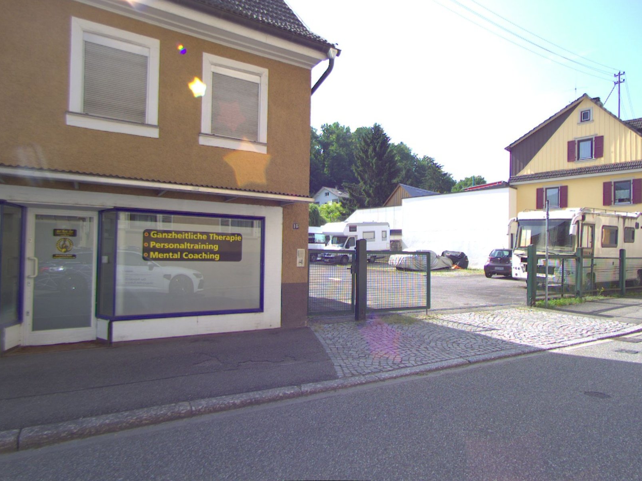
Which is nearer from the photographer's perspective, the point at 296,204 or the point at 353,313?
the point at 296,204

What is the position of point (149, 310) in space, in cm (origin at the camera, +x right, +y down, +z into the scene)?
(-281, 110, 653)

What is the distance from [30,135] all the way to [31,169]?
42.0 inches

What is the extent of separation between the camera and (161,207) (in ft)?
21.5

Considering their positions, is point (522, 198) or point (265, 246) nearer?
point (265, 246)

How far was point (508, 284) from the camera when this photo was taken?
15.8 meters

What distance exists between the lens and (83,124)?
601cm

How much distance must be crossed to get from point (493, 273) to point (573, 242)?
22.1 feet

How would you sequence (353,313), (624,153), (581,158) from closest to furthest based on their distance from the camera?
(353,313) < (624,153) < (581,158)

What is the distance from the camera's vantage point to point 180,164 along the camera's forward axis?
6.68m

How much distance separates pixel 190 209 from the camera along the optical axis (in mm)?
6799

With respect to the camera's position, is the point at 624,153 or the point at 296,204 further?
the point at 624,153

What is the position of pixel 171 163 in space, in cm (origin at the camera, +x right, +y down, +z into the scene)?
(-247, -122, 660)

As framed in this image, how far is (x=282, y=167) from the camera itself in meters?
7.66

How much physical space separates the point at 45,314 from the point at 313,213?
43169 mm

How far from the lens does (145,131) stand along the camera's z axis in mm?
6448

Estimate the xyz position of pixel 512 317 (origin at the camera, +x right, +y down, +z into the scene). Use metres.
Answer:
(4.54, 1.76, 9.23)

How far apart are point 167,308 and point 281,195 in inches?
103

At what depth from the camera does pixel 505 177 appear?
26.3 metres

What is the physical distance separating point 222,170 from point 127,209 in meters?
1.68

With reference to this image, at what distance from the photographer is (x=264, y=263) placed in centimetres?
747

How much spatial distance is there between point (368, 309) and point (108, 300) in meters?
5.39

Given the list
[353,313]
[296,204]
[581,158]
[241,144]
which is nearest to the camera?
[241,144]
